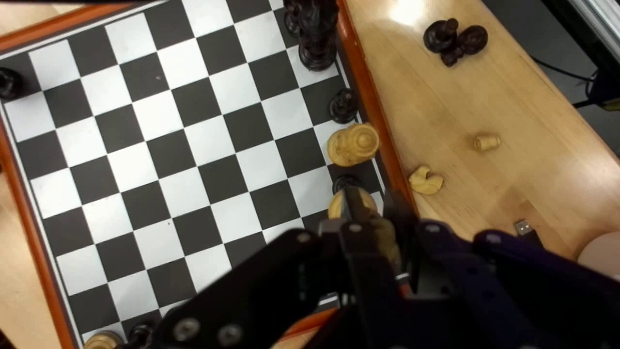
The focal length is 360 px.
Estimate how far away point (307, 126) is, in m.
0.342
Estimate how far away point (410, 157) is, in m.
0.362
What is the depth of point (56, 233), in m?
0.345
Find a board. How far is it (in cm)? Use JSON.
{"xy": [213, 141], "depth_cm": 34.3}
